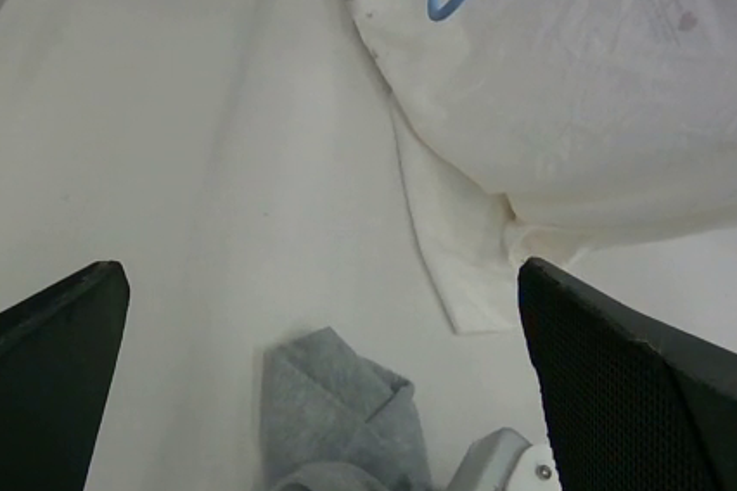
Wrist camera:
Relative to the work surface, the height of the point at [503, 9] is 11.7 cm.
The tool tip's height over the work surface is 27.7 cm.
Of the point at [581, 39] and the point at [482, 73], the point at [581, 39] is higher.
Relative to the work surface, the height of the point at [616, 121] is 17.4 cm.
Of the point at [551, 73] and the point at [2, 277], the point at [2, 277] is lower.
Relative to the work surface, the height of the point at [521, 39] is 12.4 cm.
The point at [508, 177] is 8.1 cm above the work surface.
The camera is 40.3 cm above the work surface.
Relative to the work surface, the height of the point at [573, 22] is 16.6 cm.
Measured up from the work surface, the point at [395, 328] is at 0.0 cm.
